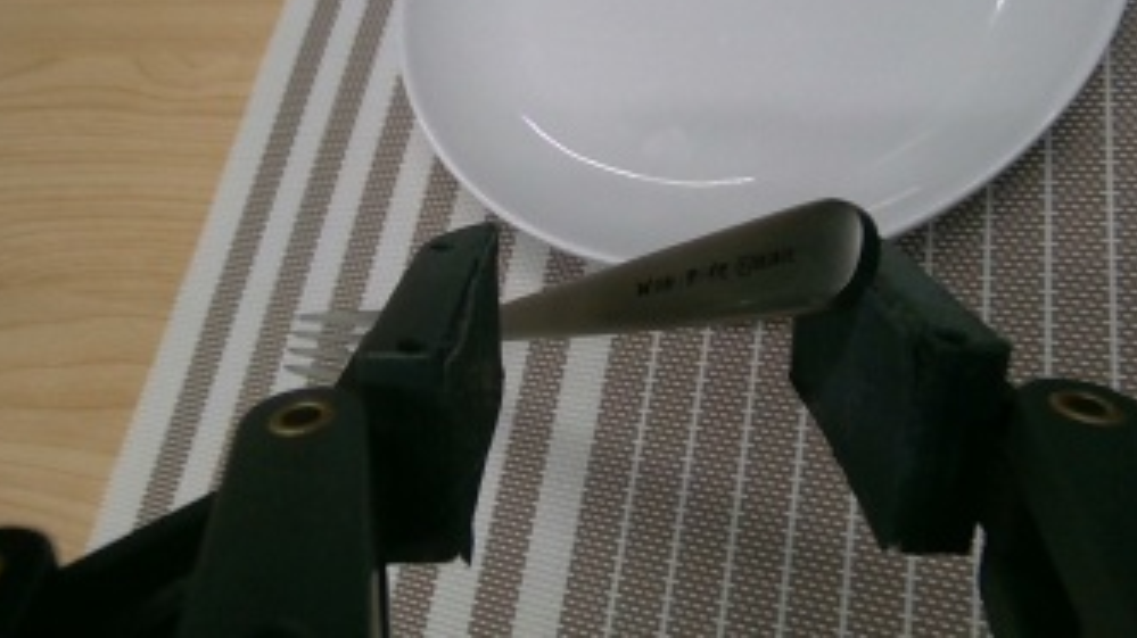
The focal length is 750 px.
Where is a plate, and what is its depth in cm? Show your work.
Position in the image: (749, 15)
Edge pixels: (404, 40), (1107, 40)
Apparent size = 1107 − 404 = 703 px
Real size ≈ 18.6 cm
Distance = focal length × real size / apparent size = 750 × 18.6 / 703 = 19.8 cm
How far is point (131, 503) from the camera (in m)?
0.223
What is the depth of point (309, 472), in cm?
6.2
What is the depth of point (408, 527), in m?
0.075
